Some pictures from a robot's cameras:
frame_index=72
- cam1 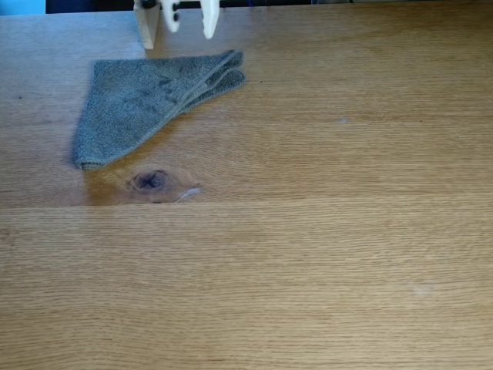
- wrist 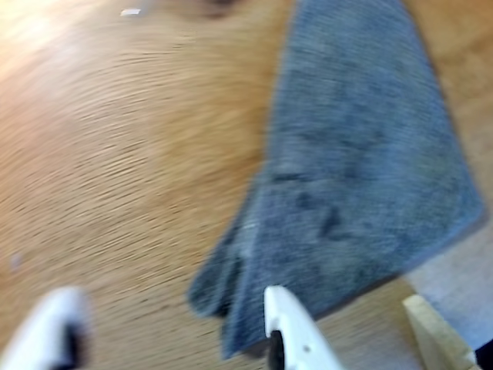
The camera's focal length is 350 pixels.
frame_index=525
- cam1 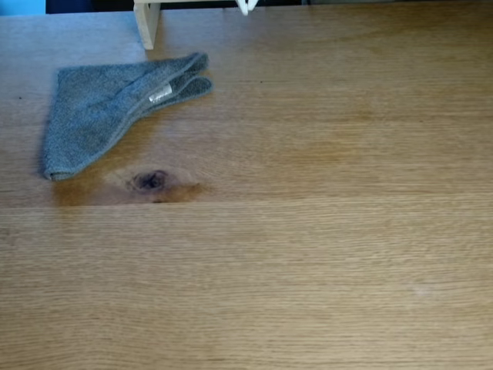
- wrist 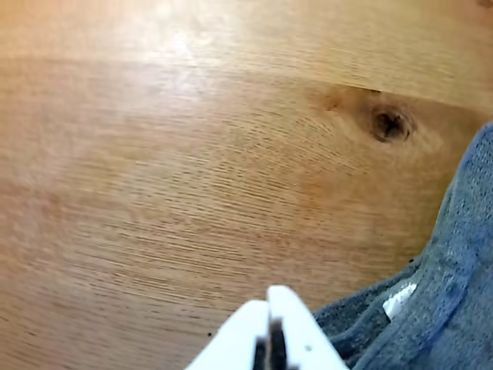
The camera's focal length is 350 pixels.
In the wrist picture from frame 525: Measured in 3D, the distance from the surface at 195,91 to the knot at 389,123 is 8.4 centimetres.
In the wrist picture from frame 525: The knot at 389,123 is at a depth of 13.9 centimetres.
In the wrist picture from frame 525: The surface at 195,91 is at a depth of 14.3 centimetres.
